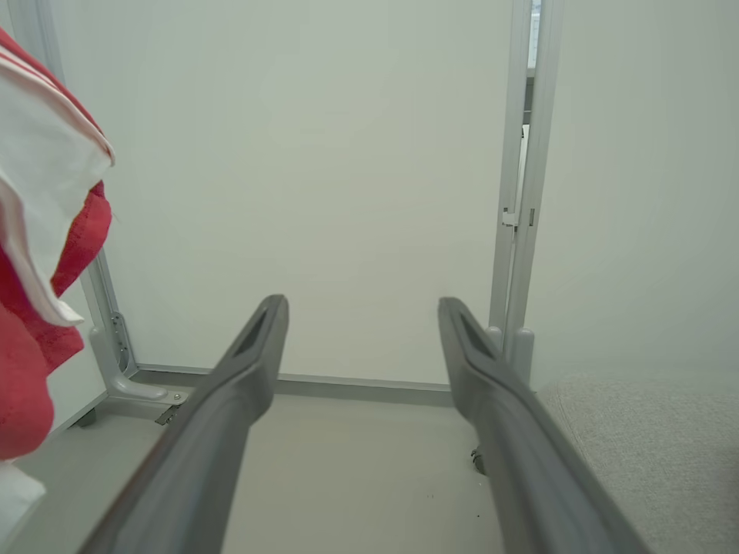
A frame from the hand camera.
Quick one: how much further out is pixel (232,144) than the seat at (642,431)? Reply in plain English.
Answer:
Roughly 41.9 cm.
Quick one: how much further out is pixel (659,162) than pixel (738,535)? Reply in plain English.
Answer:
Roughly 44.3 cm.
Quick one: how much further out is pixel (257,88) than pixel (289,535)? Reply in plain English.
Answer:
Roughly 11.5 cm.
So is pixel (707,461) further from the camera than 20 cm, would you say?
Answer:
yes
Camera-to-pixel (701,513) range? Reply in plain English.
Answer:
Its depth is about 28.9 cm.
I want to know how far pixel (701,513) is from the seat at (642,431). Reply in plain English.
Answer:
Around 9.5 cm.
